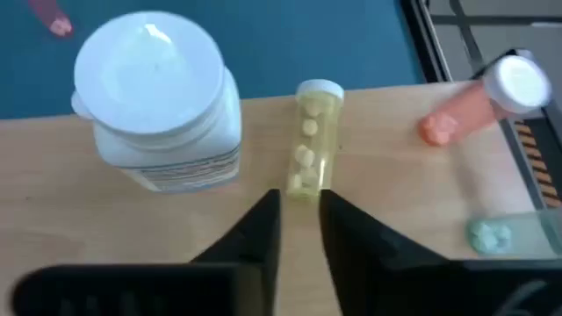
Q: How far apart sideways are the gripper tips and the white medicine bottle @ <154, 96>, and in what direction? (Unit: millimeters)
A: 44 to the left
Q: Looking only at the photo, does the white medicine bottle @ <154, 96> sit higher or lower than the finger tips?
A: higher
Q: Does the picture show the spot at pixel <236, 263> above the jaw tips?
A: no
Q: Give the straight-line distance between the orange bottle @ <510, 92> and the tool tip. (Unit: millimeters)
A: 106
